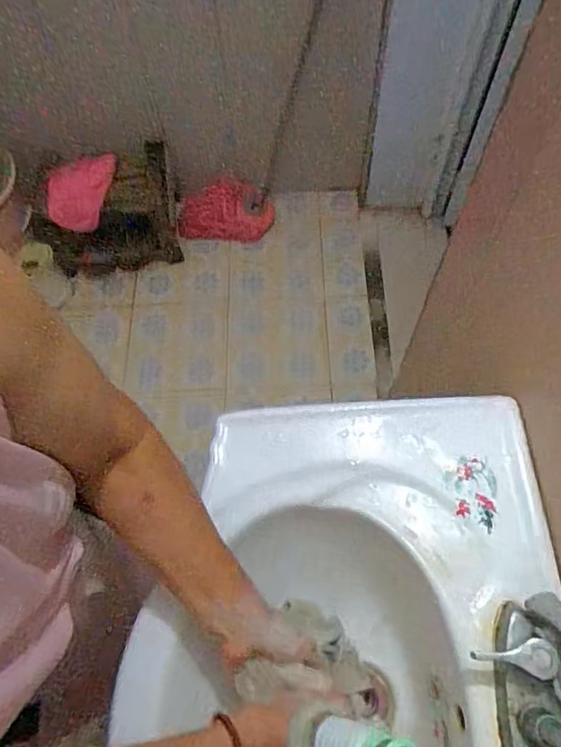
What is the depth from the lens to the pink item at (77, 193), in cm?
149.9
